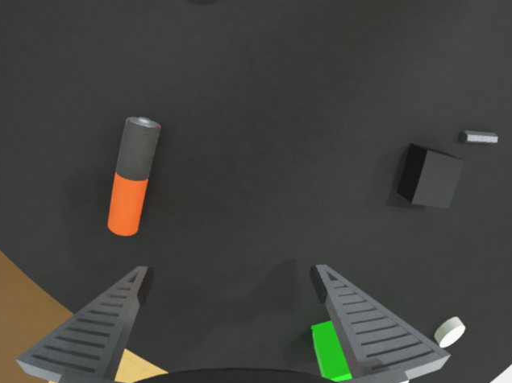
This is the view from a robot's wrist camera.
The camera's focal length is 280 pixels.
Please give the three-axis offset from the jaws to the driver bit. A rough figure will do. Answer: Head 5 in to the right, 2 in up and 0 in forward.
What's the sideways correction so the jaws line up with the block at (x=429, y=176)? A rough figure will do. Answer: Roughly 4 in to the right for the block at (x=429, y=176).
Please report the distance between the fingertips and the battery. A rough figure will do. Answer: roughly 2 in
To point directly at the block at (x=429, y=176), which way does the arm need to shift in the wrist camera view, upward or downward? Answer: Up, as the camera sees it.
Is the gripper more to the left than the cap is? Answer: Yep
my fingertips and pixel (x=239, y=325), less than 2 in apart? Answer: Nope
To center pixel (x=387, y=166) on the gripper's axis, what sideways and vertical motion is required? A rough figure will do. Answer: Shift 3 in to the right and 2 in up.
